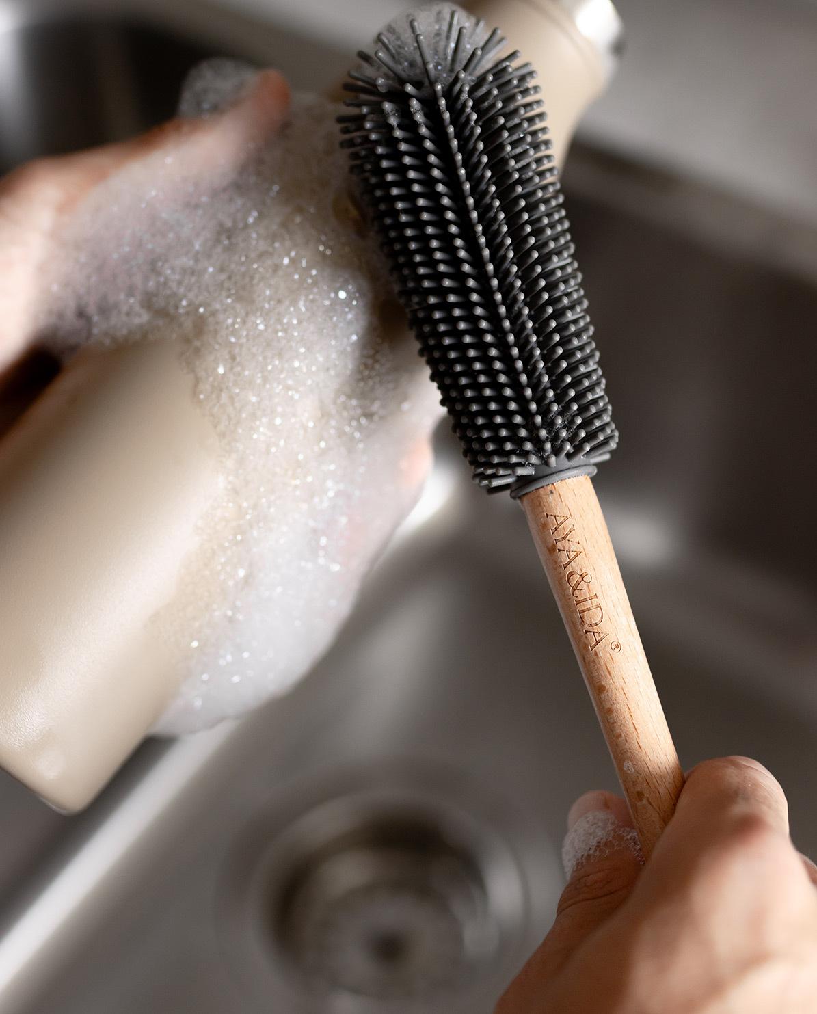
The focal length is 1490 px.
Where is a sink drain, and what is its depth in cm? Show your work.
Position in the image: (388, 911)
Edges: (273, 913), (489, 911)
Size in the image = sqrt((489 - 273)**2 + (913 - 911)**2) = 216 px
Physical size ~ 7.9 cm
Distance = focal length * physical size / size in the image = 1490 * 7.9 / 216 = 54.5 cm
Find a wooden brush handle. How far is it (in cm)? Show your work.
Position in the image: (606, 646)
Edges: (558, 482), (652, 850)
Size in the image = sqrt((652 - 558)**2 + (850 - 482)**2) = 380 px
Physical size ~ 9.9 cm
Distance = focal length * physical size / size in the image = 1490 * 9.9 / 380 = 38.8 cm
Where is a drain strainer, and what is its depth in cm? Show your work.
Position in the image: (378, 906)
Edges: (228, 902), (526, 911)
Size in the image = sqrt((526 - 228)**2 + (911 - 902)**2) = 298 px
Physical size ~ 10.9 cm
Distance = focal length * physical size / size in the image = 1490 * 10.9 / 298 = 54.5 cm
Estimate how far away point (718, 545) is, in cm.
59.3
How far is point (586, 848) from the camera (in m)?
0.410
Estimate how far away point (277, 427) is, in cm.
42.8
